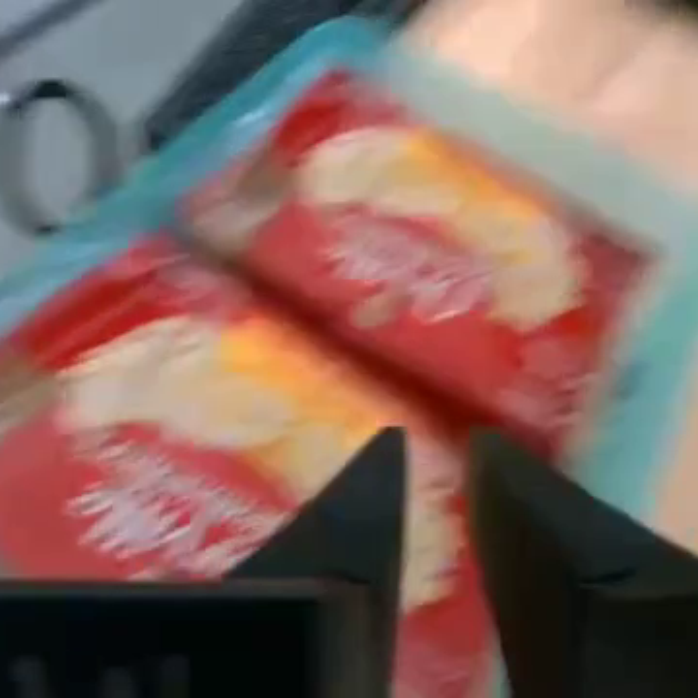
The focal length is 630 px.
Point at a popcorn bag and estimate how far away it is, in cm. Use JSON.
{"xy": [125, 444], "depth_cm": 16.7}
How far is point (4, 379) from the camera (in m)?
0.16
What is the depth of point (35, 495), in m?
0.15
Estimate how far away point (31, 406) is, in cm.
16.4
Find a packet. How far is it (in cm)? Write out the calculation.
Position in the image: (446, 268)
Endpoints: (251, 149), (606, 357)
Span in the image = √((606 − 251)² + (357 − 149)²) = 411 px
Actual span ≈ 14.9 cm
Distance = focal length × actual span ÷ span in the image = 630 × 14.9 ÷ 411 = 22.8 cm
